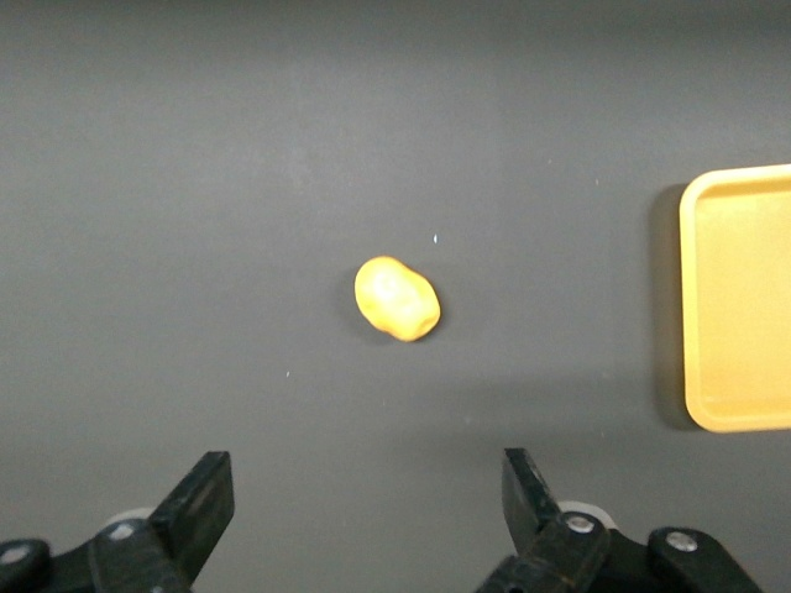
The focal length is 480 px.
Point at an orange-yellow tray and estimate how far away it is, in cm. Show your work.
Location: (734, 210)
Edges: (735, 169), (735, 430)
Size in pixels = 430 − 169 = 261 px
Actual size ≈ 26.1 cm
Distance from the camera = focal length × actual size / size in pixels = 480 × 26.1 / 261 = 48.0 cm
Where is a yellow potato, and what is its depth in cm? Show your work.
Location: (397, 299)
Edges: (357, 274), (434, 326)
Size in pixels = √((434 − 357)² + (326 − 274)²) = 93 px
Actual size ≈ 9.2 cm
Distance from the camera = focal length × actual size / size in pixels = 480 × 9.2 / 93 = 47.5 cm
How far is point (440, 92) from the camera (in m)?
0.494
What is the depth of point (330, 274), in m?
0.516
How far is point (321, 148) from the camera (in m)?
0.504
